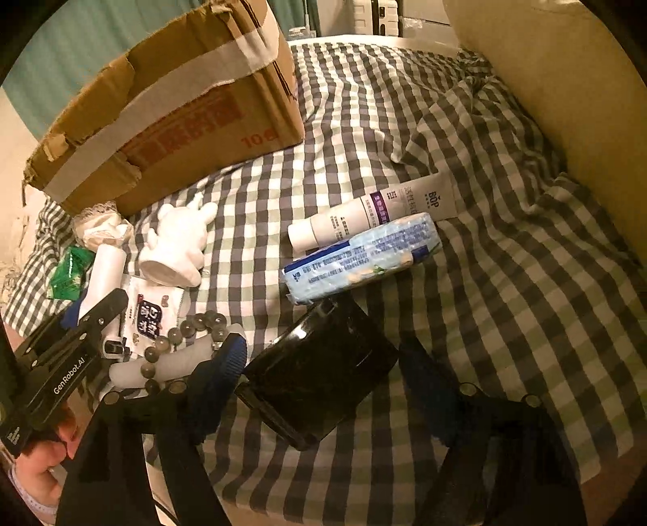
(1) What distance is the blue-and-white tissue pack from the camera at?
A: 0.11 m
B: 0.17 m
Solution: A
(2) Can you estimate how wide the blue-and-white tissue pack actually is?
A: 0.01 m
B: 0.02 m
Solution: B
